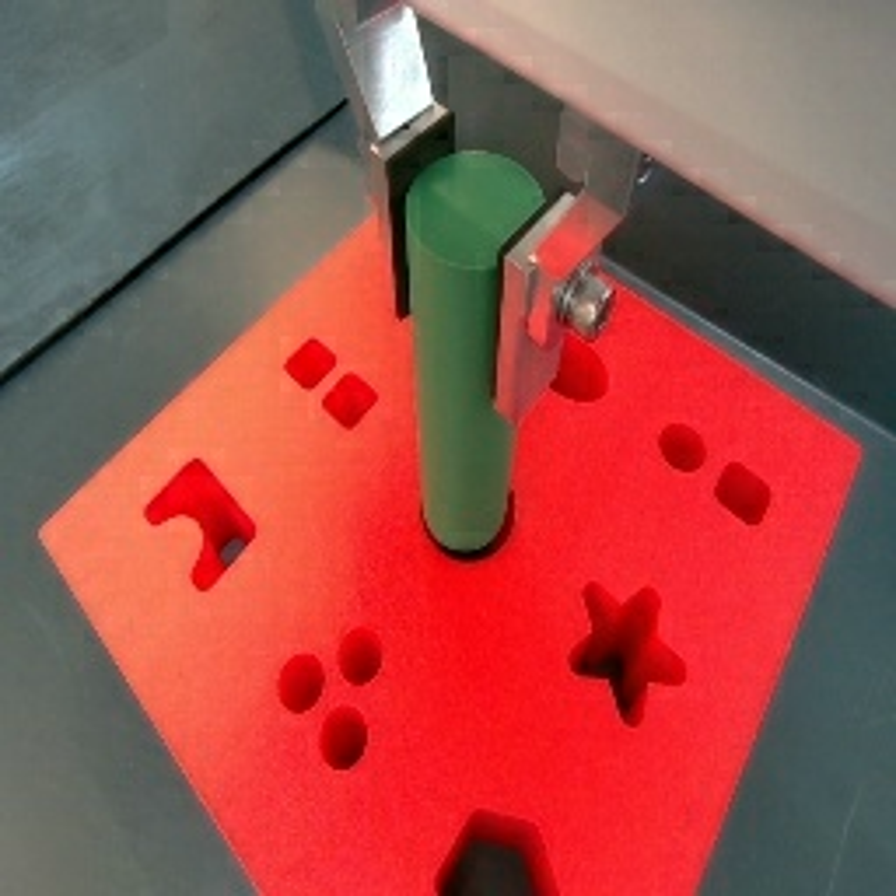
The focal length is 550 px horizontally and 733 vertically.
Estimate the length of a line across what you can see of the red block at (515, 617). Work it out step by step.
True size ≈ 24.6 cm
Opposite edges: (110, 463), (764, 712)
Size in the image = √((764 - 110)² + (712 - 463)²) = 700 px
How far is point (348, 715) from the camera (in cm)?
17.6
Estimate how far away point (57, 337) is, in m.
0.32
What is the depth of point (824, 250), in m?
0.07
